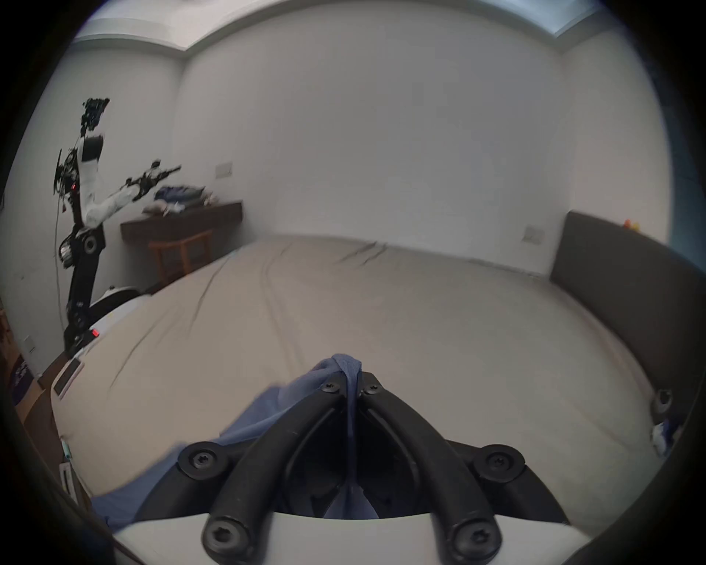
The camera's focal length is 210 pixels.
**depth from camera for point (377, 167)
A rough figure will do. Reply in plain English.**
Point (377, 167) sits about 106 centimeters away.

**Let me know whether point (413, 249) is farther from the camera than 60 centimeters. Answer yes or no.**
yes

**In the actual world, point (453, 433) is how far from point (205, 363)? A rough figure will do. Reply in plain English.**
Roughly 50 centimeters in a straight line.

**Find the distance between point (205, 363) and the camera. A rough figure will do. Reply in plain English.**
Roughly 35 centimeters from the viewpoint.

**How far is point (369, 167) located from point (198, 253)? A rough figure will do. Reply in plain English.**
Looks like 123 centimeters.

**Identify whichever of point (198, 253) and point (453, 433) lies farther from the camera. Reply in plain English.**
It's point (198, 253).

